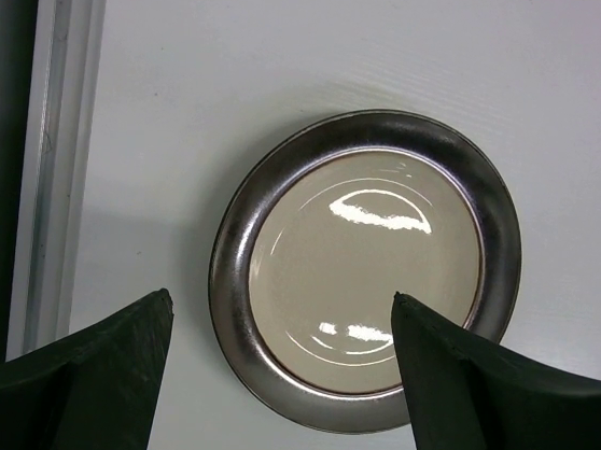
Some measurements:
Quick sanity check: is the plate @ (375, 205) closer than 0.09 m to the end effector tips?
nope
